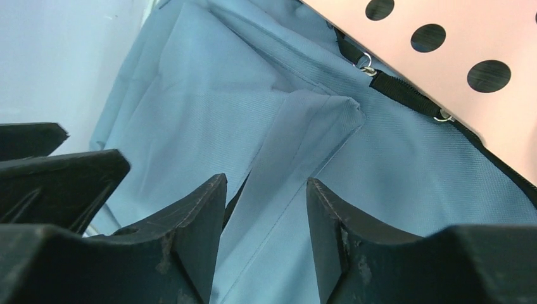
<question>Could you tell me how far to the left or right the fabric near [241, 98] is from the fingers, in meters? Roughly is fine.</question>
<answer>left 0.02 m</answer>
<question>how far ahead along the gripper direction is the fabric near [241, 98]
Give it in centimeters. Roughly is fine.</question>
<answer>7 cm</answer>
